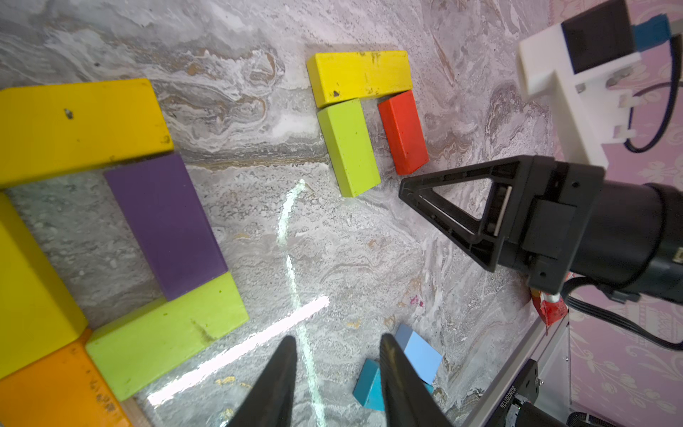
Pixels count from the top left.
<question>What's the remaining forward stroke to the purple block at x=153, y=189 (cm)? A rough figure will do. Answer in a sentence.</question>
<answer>The purple block at x=153, y=189 lies ahead of the gripper tips, along the gripper axis, by 4 centimeters.</answer>
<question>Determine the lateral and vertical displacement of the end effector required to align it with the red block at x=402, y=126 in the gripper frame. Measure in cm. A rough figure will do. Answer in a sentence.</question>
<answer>The alignment correction needed for the red block at x=402, y=126 in the gripper frame is 5 centimeters to the right and 6 centimeters up.</answer>
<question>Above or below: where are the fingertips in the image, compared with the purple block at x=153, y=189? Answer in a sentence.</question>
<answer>The fingertips appear below the purple block at x=153, y=189 in the image.</answer>
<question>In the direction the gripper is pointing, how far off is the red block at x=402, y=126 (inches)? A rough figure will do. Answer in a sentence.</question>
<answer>The red block at x=402, y=126 lies ahead of the gripper tips, along the gripper axis, by 6 inches.</answer>
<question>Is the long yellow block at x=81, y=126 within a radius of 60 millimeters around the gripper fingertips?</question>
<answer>No.</answer>
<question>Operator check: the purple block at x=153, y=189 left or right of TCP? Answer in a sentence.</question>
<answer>Measured against the claw, the purple block at x=153, y=189 lies left.</answer>
